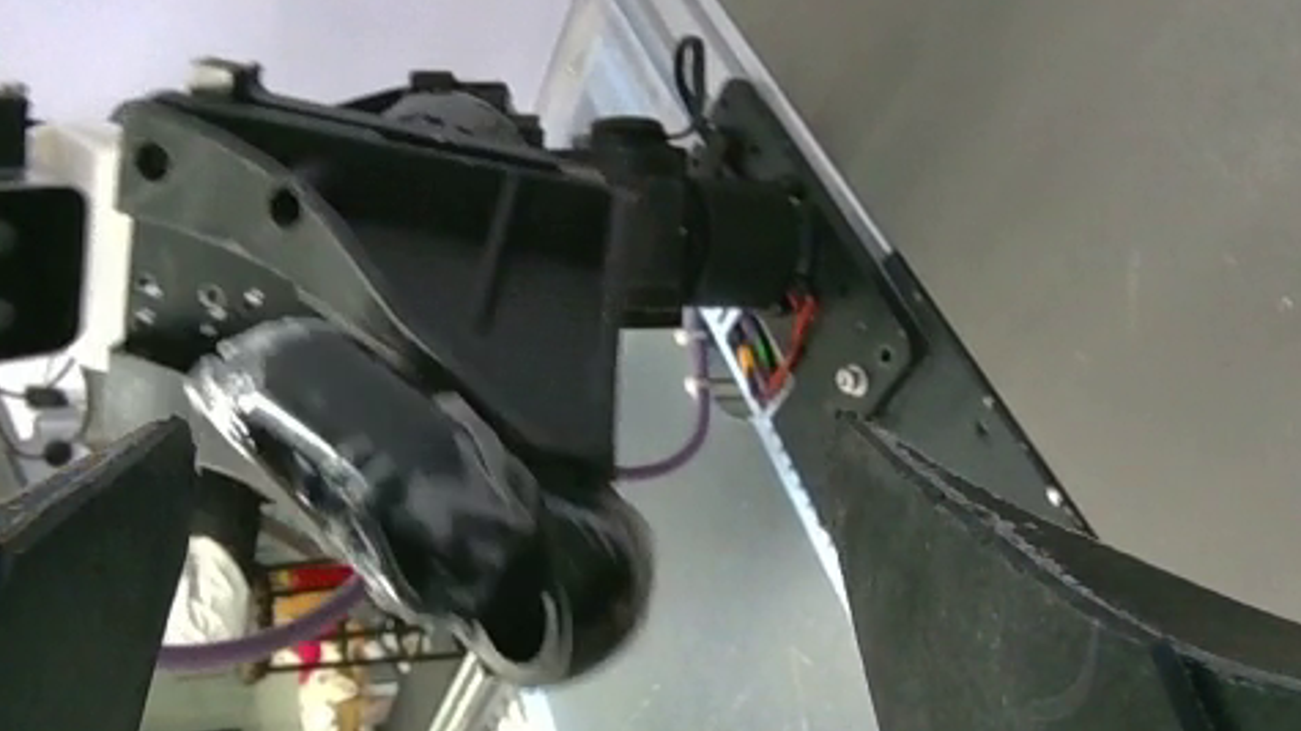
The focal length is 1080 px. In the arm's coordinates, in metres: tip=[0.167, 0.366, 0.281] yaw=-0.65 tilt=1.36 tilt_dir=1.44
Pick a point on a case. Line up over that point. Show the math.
Case: pixel (445, 496)
Where the gripper would land: (512, 444)
Gap right in the image ~ 0.015 m, after correcting for the viewing angle (in raw pixels, the point is left of the landing spot)
Gap up in the image ~ -0.006 m
Image right, in the arm's axes = (cos(yaw), sin(yaw)) = (cos(-0.65), sin(-0.65)) = (0.796, -0.605)
Image up, in the arm's axes = (-sin(yaw), cos(yaw)) = (0.605, 0.796)
Move = gap right * image right + gap up * image up = 0.015 * (0.796, -0.605) + (-0.006) * (0.605, 0.796) = (0.008, -0.014) m
New position = tip + move = (0.167, 0.366) + (0.008, -0.014) = (0.175, 0.352) m
Length of the move = sqrt(0.008**2 + (-0.014)**2) = 0.016 m
Lined up already (within 0.02 m)? 0.016 < 0.02, so yes
